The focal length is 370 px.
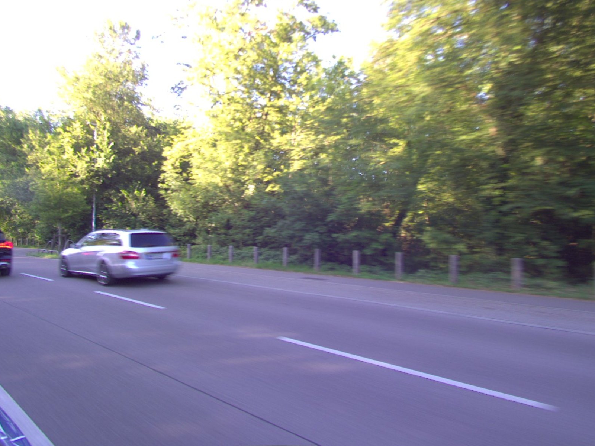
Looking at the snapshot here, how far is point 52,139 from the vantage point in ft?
68.0

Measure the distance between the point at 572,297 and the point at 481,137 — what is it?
5.56 meters

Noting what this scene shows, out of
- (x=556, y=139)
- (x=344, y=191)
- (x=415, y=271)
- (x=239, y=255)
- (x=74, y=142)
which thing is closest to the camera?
(x=556, y=139)

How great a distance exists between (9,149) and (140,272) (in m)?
45.4

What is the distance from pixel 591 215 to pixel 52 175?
93.4 ft

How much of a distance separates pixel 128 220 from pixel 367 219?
1639 cm

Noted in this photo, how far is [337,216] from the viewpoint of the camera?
13952 mm

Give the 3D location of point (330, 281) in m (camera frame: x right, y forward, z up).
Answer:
(0.98, 11.11, -1.69)

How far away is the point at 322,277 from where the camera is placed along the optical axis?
496 inches

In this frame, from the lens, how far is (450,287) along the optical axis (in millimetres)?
10433

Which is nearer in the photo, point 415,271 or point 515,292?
point 515,292

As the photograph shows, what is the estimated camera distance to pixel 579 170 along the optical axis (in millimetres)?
14176

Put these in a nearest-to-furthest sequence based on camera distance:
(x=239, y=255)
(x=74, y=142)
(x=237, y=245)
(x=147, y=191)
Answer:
(x=239, y=255)
(x=237, y=245)
(x=147, y=191)
(x=74, y=142)

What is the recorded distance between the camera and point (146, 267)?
8.26 metres

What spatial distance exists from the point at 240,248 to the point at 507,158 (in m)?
13.4

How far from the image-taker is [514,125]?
429 inches

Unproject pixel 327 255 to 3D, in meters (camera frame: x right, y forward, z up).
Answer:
(1.24, 15.56, -1.32)

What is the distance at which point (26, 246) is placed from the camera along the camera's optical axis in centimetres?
1024

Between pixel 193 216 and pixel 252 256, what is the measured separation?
6.39m

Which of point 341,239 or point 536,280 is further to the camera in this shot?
point 341,239

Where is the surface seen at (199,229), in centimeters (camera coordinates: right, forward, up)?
(-571, 2138, -34)

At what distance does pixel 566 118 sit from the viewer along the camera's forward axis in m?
10.5

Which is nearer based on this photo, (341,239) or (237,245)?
(341,239)
